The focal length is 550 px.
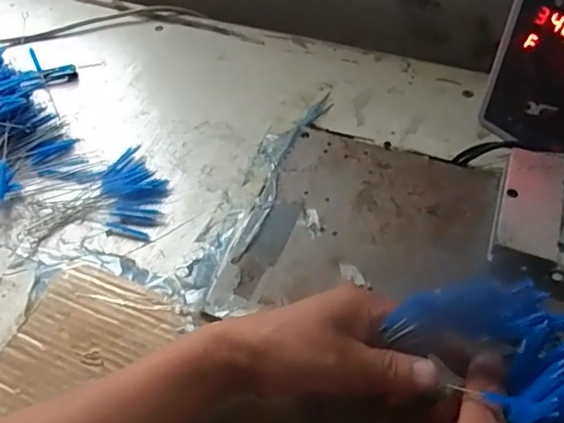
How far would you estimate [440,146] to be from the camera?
0.576 meters

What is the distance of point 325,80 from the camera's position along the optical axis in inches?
24.80

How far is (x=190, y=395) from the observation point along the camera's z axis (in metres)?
0.351

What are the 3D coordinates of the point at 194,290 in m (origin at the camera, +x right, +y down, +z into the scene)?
(-0.074, 0.066, 0.466)

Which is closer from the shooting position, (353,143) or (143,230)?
(143,230)

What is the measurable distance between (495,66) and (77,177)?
424mm

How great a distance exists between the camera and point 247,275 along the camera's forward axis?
464 millimetres

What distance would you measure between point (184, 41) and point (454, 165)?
1.226ft

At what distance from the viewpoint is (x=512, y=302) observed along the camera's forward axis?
344 millimetres

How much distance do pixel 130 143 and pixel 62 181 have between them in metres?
0.079

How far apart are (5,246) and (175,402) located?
254 millimetres

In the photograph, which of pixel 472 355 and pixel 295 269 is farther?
pixel 295 269

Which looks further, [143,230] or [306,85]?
[306,85]

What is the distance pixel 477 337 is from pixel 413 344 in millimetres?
38

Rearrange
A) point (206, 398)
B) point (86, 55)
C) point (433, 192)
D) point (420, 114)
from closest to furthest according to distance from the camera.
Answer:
1. point (206, 398)
2. point (433, 192)
3. point (420, 114)
4. point (86, 55)

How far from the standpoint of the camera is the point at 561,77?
48.0 centimetres

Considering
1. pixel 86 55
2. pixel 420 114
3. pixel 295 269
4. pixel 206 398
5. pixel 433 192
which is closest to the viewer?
pixel 206 398

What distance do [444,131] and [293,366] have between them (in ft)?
1.114

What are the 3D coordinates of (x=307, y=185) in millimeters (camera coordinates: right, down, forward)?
(24, -26, 520)

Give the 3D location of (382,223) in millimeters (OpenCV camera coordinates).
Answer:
(89, 10, 496)

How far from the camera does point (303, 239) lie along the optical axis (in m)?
0.486

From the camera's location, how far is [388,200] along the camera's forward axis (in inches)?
20.02

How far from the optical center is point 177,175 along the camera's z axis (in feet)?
1.793
